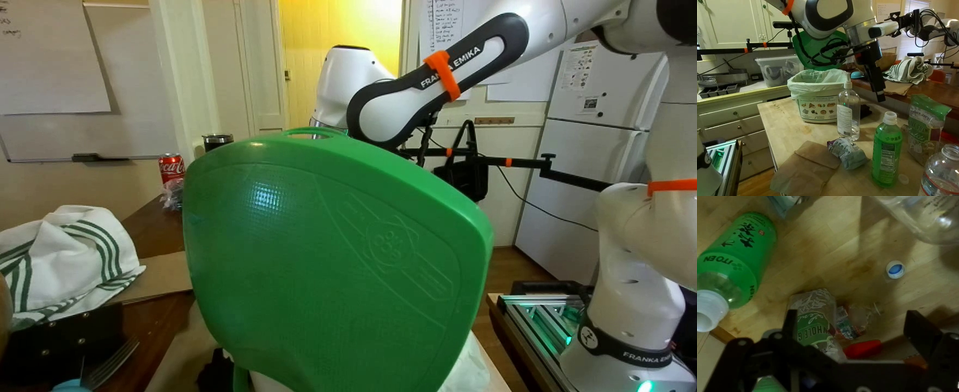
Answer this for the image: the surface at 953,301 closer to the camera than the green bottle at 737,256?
No
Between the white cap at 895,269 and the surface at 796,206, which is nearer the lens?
surface at 796,206
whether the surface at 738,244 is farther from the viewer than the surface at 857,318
No
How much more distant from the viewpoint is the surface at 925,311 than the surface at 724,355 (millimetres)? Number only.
349
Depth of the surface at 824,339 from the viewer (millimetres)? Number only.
268
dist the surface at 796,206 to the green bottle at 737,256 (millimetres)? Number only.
153
